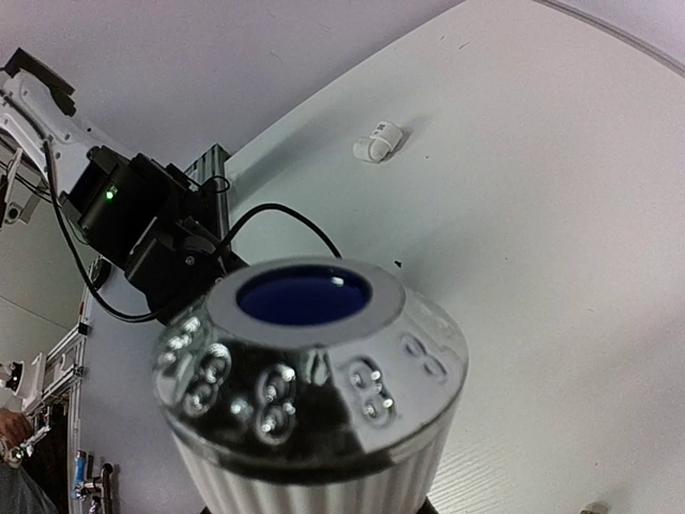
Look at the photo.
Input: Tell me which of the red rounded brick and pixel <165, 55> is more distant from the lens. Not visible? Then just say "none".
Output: none
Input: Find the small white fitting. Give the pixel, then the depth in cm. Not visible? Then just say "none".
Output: <377, 140>, 47.9 cm
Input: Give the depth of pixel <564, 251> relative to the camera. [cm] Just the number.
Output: 31.0
